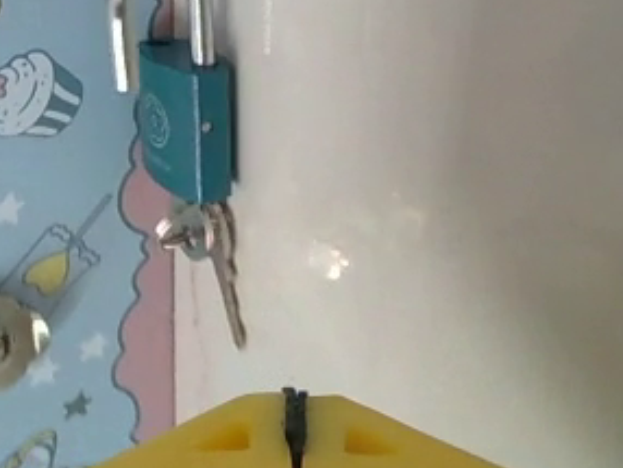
Q1. Compute the depth of the surface at (275,162) in camera coordinates. Give it in centimetres. Leave out the unit.
A1. 14.2

Q2. The key at pixel (225,273) — depth (centimetres)? Leave out the unit.
A2. 16.7

Q3. Let me know the depth of the padlock at pixel (186,120). Give it in centimetres. Leave out the unit.
A3. 14.5

Q4. I wonder if the surface at (247,42) is further away from the camera than the surface at (260,449). Answer yes or no.
A4. Yes.

